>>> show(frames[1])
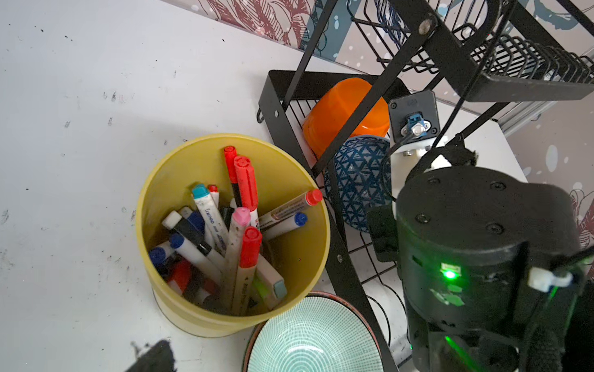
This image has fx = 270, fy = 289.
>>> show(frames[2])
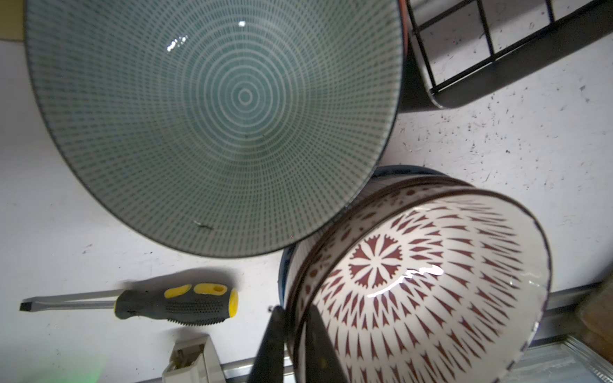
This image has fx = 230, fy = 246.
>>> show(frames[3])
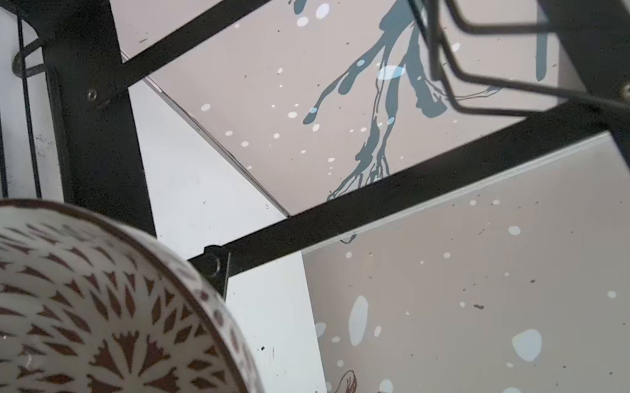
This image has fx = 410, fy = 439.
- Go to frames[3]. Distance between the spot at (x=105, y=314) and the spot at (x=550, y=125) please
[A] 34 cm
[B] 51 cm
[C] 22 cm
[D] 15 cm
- D
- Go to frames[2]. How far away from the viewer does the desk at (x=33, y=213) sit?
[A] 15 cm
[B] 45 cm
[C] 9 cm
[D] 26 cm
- A
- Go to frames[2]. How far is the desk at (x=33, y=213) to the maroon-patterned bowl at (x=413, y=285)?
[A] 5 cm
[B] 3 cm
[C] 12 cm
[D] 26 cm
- D
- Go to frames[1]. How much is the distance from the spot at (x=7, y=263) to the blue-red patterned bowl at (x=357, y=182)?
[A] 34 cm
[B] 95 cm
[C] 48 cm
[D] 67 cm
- A
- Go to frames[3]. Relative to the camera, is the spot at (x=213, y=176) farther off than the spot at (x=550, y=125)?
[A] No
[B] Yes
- B
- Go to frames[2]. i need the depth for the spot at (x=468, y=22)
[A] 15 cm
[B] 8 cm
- A
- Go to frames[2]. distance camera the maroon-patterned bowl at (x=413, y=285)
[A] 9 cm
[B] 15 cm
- B
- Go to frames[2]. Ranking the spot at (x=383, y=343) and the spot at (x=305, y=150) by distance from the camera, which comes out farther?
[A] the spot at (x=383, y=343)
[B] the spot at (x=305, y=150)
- A
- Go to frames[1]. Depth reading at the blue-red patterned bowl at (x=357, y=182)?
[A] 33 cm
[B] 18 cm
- A
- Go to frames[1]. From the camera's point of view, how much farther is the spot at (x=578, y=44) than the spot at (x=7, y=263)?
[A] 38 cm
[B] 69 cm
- A
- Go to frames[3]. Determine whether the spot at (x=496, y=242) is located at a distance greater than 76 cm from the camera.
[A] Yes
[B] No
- B
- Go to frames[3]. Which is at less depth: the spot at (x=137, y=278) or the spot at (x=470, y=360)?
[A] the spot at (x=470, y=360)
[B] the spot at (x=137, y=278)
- B
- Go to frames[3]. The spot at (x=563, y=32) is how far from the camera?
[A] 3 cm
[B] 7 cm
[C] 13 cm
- C
